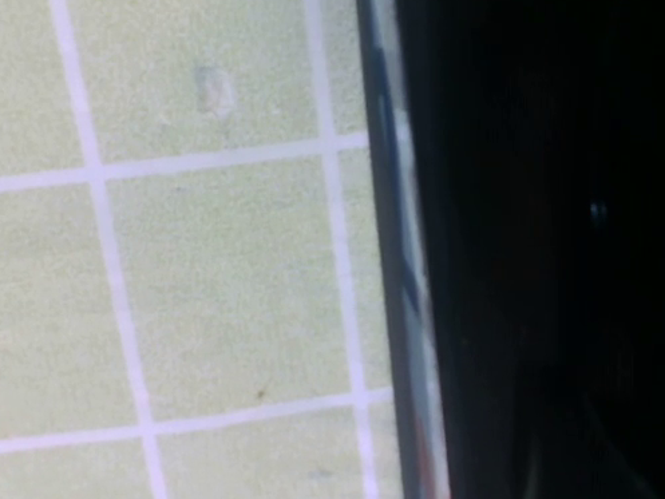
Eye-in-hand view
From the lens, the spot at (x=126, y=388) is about 15.4 cm away.
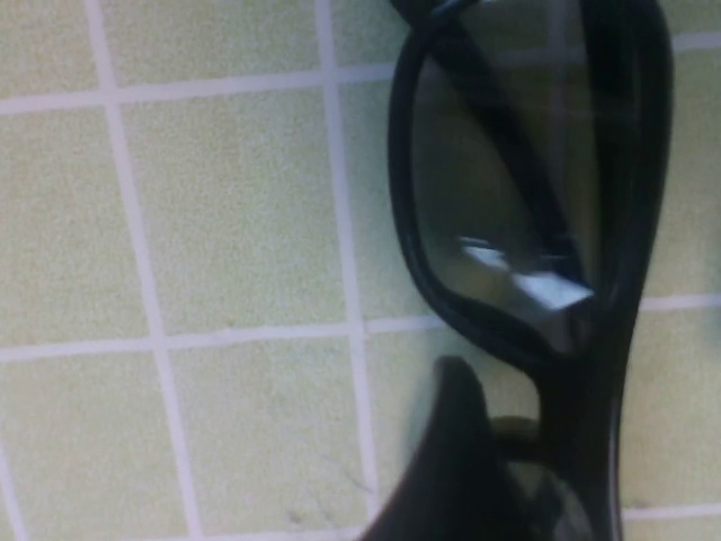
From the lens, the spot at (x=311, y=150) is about 13.1 cm away.
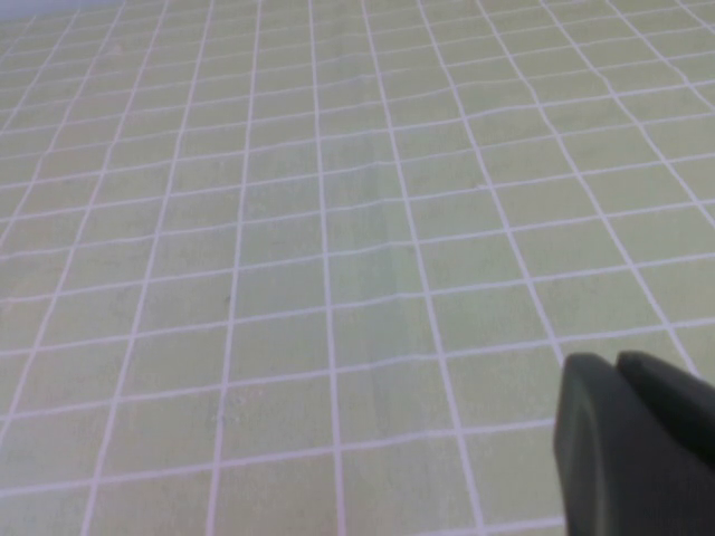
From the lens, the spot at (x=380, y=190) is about 40.9 cm away.
